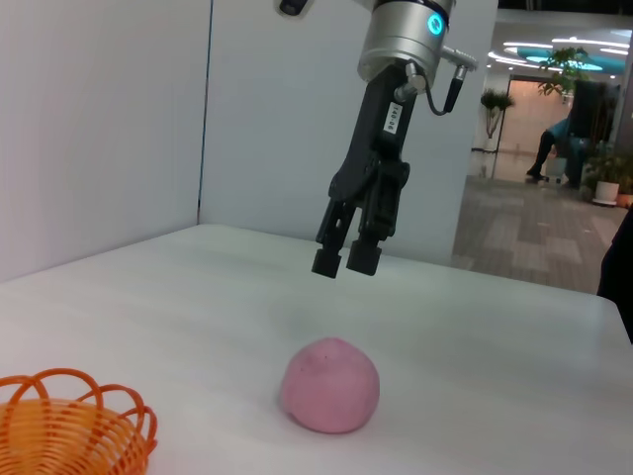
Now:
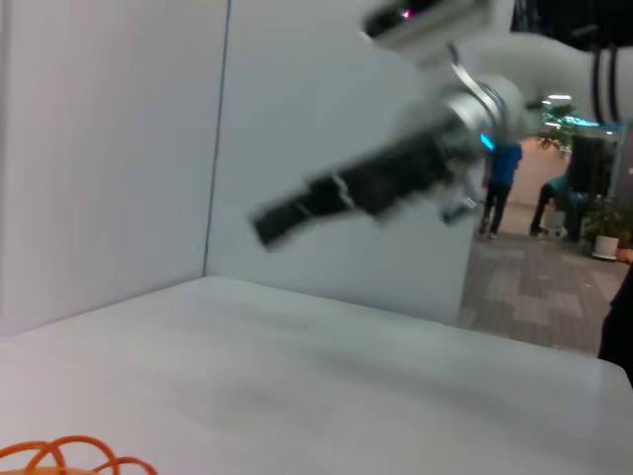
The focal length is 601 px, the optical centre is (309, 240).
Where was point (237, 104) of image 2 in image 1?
[226, 46]
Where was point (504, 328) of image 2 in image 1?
[503, 274]
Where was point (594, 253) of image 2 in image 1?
[595, 199]
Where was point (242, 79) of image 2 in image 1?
[230, 19]
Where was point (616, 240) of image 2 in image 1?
[617, 186]
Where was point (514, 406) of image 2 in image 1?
[505, 340]
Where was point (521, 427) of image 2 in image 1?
[511, 359]
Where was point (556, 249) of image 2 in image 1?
[556, 196]
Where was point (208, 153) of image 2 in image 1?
[197, 98]
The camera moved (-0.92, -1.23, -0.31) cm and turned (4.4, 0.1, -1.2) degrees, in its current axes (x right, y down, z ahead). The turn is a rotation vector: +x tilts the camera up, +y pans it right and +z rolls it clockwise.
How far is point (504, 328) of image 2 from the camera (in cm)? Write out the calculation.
In image 1: (503, 274)
Lens distortion: small
Without the rotation = (503, 274) rotated by (-4.4, -0.1, 1.2) degrees = (502, 325)
Disparity in y = 325 − 328 = -3 px, too small to triangulate
Estimated depth ≈ 249.2 cm
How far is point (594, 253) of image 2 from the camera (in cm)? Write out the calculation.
In image 1: (595, 199)
Lens distortion: small
Without the rotation = (595, 199) rotated by (-4.4, -0.1, 1.2) degrees = (593, 251)
Disparity in y = 251 − 253 = -2 px, too small to triangulate
Estimated depth ≈ 445.7 cm
